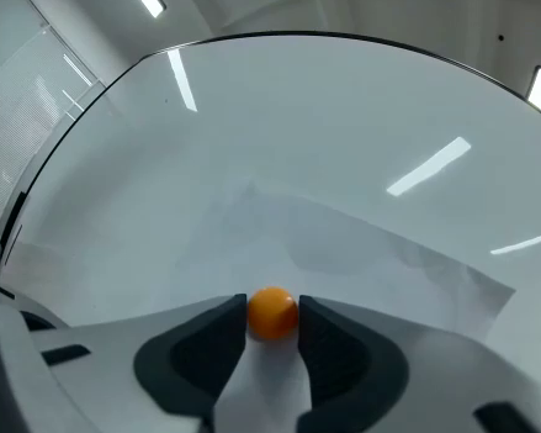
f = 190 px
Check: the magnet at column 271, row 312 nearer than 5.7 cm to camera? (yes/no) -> No
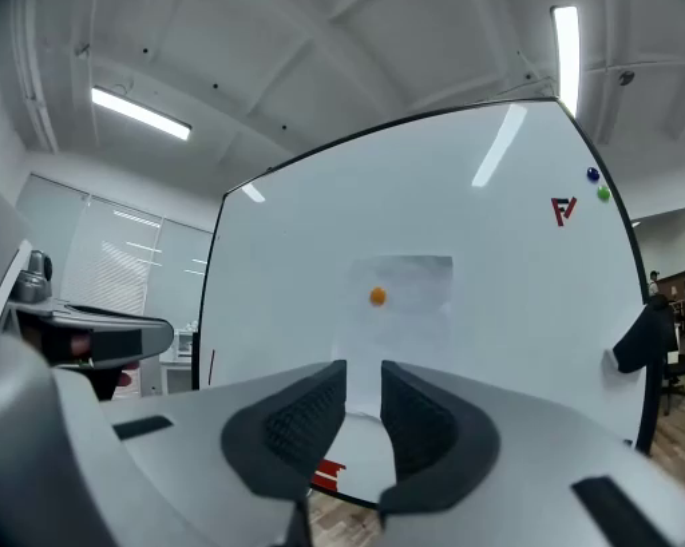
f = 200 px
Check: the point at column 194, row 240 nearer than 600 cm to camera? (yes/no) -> Yes
